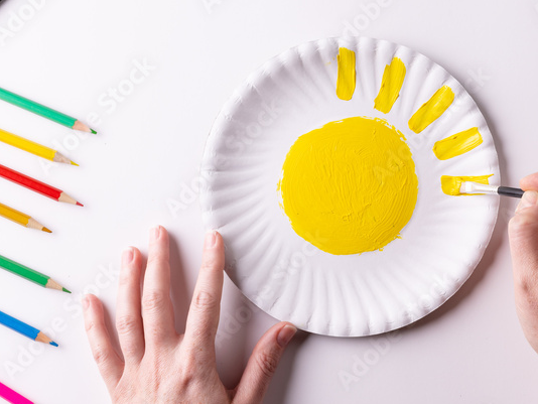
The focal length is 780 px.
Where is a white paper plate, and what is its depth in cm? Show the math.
Location: (308, 266)
Edge pixels: (258, 71), (427, 312)
Size in the image = sqrt((427 - 258)^2 + (312 - 71)^2) = 294 px
True size ≈ 18.5 cm
Depth = focal length * true size / size in the image = 780 * 18.5 / 294 = 49.1 cm
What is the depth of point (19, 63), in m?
0.51
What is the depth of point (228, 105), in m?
0.49
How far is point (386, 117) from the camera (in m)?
0.49
